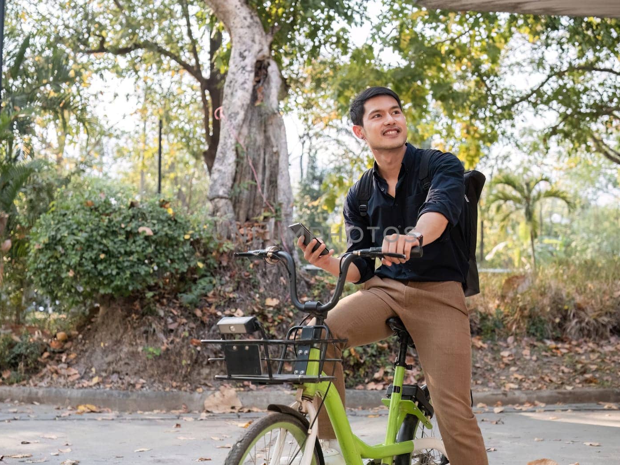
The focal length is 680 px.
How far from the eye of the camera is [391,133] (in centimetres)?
327

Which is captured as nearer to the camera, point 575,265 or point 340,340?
point 340,340

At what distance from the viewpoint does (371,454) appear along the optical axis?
2921mm

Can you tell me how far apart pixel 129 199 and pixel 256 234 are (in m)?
1.91

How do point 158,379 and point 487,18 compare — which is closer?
point 158,379

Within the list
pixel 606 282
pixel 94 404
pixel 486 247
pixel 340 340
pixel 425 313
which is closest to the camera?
pixel 340 340

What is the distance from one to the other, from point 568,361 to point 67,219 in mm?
6388

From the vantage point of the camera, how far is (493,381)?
837 centimetres

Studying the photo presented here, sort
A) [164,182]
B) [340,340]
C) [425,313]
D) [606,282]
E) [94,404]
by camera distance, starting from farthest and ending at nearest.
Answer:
1. [164,182]
2. [606,282]
3. [94,404]
4. [425,313]
5. [340,340]

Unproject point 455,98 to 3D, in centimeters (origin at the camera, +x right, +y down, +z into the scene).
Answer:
(240, -221, 1132)

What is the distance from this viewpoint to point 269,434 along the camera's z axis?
2.50 meters

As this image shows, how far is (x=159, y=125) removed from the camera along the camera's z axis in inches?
679

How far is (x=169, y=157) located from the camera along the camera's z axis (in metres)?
20.1

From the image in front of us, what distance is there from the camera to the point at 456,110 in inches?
462

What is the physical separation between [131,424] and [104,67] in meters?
11.7

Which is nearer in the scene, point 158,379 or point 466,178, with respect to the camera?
point 466,178

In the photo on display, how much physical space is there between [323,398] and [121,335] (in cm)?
597

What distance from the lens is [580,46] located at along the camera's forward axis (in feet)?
38.4

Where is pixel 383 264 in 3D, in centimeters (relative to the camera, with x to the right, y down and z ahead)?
(35, 15, 329)

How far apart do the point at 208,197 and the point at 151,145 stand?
1246 cm

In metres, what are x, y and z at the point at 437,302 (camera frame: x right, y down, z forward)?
(0.59, 0.33, 3.18)

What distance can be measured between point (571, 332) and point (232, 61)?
615 cm

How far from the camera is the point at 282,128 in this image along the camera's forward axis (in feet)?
33.2
